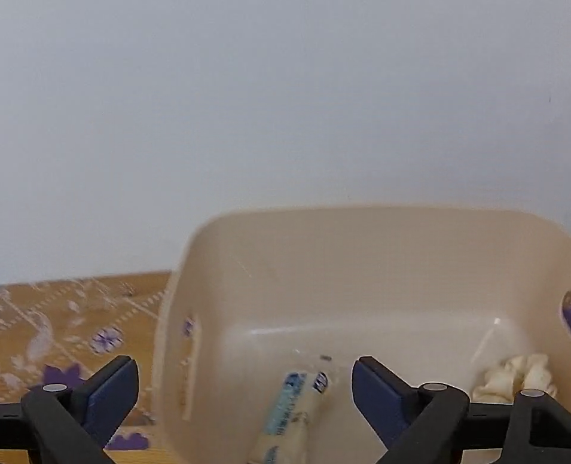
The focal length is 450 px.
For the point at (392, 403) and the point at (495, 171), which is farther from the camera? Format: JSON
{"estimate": "point at (495, 171)"}

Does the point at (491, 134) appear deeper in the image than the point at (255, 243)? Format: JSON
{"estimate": true}

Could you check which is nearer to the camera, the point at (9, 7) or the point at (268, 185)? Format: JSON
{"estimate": "point at (9, 7)"}

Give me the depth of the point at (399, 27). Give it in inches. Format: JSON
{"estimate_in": 13.2}

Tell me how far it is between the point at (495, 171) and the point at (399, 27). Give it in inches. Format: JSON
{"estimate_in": 7.5}

